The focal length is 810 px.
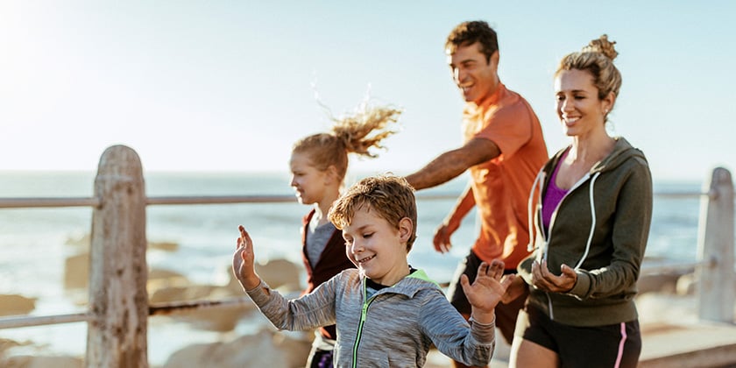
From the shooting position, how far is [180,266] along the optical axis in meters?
26.8

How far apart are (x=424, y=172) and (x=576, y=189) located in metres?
0.53

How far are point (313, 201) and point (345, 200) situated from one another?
81cm

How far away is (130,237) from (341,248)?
102cm

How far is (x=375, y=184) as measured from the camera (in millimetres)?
2088

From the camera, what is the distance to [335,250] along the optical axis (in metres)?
2.74

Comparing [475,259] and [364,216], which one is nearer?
[364,216]

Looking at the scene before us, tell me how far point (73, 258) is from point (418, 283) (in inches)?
928

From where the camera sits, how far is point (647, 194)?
2533 mm

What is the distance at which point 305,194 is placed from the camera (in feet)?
9.44

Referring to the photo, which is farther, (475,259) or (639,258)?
(475,259)

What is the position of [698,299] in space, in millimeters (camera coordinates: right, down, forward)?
(2275, 792, 5598)

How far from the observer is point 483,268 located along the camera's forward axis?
176cm

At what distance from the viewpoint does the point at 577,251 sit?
2600 millimetres

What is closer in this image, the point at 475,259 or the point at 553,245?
the point at 553,245

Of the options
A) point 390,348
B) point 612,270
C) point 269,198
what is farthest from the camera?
point 269,198

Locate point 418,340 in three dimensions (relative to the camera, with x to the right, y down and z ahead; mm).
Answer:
(126, 391, 2037)

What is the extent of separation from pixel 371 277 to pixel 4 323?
1.68 metres

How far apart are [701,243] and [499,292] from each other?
438cm

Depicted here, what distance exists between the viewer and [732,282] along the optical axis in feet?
18.4

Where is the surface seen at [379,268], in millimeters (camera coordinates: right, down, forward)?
(30, 214, 2061)

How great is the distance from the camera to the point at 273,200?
3.88 meters

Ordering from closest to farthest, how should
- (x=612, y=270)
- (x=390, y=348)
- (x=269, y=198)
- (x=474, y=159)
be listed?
(x=390, y=348) < (x=612, y=270) < (x=474, y=159) < (x=269, y=198)
